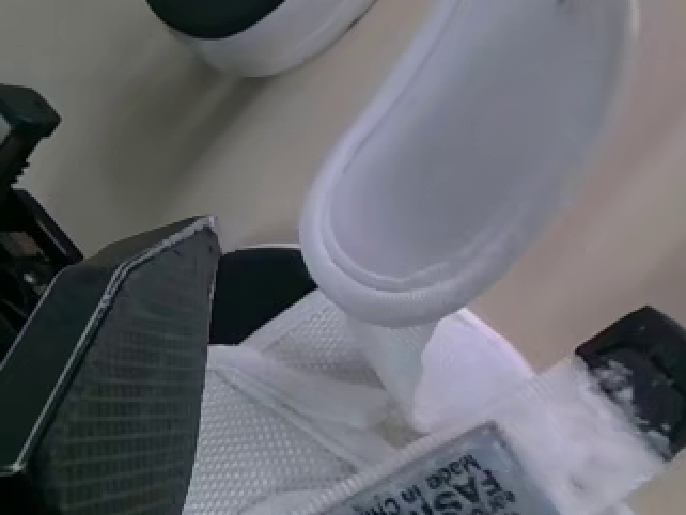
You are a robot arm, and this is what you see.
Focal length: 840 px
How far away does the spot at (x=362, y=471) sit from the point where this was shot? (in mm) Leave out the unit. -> 147
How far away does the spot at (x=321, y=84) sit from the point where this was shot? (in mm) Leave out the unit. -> 221
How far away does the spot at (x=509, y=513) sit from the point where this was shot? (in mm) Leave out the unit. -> 131
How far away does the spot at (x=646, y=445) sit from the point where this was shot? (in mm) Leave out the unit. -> 129
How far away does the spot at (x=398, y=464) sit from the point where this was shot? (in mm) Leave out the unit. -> 140
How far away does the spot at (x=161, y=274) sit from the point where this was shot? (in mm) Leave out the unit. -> 88
